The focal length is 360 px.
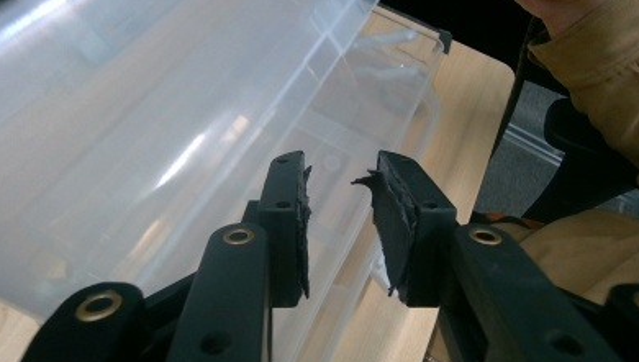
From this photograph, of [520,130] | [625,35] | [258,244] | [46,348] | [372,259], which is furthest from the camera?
[520,130]

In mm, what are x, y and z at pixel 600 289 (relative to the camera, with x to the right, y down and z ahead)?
(261, 100, 329)

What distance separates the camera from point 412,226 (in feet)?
0.28

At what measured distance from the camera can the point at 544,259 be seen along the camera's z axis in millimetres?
381

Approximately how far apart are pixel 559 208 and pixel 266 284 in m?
0.57

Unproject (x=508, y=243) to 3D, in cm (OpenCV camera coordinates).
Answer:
(3.8, 1.3, 7.2)

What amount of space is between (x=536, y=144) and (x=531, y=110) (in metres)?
0.17

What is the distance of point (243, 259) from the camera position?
0.222 feet

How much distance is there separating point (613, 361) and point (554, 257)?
39.5 cm

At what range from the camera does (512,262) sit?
0.07 meters

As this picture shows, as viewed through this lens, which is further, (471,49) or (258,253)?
(471,49)

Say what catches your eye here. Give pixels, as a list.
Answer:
- clear box wall [130,154]

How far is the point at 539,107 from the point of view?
4.845 ft

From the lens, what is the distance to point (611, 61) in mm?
329

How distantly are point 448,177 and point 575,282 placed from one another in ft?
0.54

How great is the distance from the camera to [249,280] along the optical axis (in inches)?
2.44

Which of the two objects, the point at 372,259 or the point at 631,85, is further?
the point at 631,85

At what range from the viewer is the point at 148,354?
61 mm
